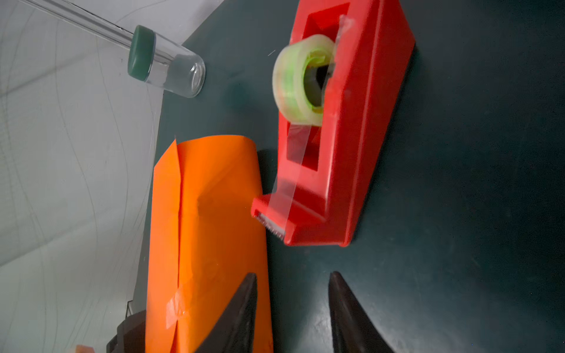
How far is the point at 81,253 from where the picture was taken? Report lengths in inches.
21.1 in.
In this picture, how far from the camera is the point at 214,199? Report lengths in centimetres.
18.9 cm.
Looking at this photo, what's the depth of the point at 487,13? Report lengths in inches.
4.6 in.
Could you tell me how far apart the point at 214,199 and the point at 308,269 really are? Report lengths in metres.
0.107 m.
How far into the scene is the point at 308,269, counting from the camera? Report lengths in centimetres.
18.1 cm.
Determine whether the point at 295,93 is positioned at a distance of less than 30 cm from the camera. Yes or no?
Yes.
